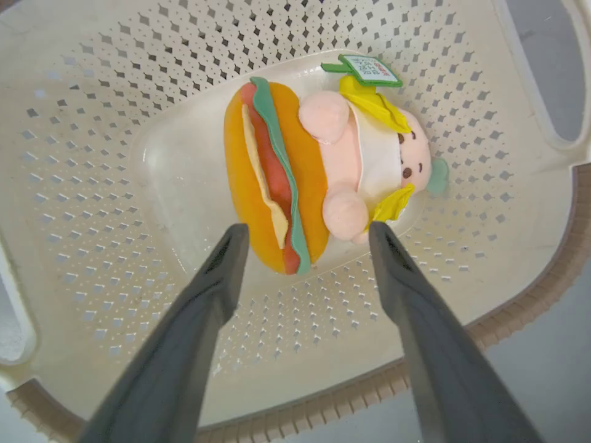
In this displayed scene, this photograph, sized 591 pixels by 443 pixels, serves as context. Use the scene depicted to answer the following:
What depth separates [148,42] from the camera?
7.94 inches

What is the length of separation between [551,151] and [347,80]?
148mm

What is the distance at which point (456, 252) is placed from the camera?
0.20 metres

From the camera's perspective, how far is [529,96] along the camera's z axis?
0.14 meters

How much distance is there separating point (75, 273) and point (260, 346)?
4.88 inches

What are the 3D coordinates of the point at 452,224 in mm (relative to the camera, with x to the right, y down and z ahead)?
(118, 2, 220)

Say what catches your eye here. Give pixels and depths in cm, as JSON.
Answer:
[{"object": "plush laundry", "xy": [316, 168], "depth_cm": 20.3}, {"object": "cream basket", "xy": [80, 153], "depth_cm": 22.5}]

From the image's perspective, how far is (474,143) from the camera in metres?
0.19

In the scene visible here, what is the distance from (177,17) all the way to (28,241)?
0.16m

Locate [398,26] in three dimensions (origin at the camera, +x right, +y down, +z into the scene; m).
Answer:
(0.074, -0.141, 0.207)

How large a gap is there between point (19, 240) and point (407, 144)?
0.25 meters

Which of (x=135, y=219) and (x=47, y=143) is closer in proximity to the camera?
(x=47, y=143)

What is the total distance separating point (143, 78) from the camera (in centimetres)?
23.1

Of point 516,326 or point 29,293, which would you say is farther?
point 29,293

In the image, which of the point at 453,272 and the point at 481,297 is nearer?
the point at 481,297

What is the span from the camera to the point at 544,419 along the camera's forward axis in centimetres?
29.1

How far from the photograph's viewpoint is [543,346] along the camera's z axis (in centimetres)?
28.7

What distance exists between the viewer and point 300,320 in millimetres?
214
